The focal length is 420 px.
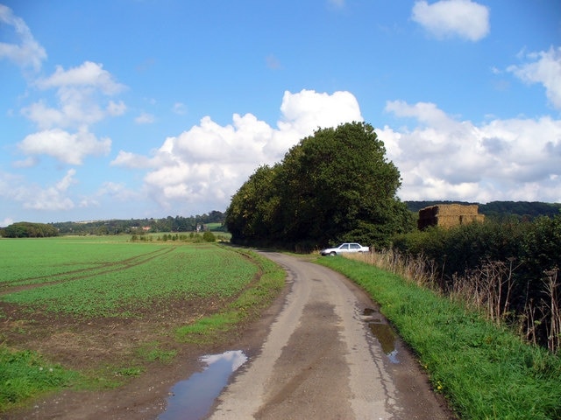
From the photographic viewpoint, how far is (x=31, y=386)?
6.38 m

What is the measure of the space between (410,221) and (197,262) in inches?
963

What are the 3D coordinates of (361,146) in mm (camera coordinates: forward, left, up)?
(45594, -8895, 6972)

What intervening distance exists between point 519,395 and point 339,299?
10530 mm

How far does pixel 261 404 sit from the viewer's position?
5.96 metres

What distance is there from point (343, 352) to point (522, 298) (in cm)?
569

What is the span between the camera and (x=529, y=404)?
5.34 m

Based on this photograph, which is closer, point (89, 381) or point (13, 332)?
point (89, 381)

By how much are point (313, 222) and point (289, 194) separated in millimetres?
4842

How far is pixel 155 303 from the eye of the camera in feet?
50.4

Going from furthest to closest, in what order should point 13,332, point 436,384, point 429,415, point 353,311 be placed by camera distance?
point 353,311 → point 13,332 → point 436,384 → point 429,415

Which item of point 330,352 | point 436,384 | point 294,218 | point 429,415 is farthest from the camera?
point 294,218

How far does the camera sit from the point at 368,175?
1713 inches

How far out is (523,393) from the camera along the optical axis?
18.3 ft

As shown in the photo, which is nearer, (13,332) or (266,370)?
(266,370)

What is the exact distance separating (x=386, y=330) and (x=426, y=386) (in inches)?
166

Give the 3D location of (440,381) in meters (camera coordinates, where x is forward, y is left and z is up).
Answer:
(6.73, -2.59, -2.79)

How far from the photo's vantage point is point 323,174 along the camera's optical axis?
44.4 metres

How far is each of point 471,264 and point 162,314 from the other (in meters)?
11.6

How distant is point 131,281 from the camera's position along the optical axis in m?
23.3

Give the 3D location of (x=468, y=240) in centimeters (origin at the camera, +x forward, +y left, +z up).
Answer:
(1647, -745, -120)

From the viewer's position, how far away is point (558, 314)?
8.27 metres

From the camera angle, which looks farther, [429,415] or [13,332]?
[13,332]
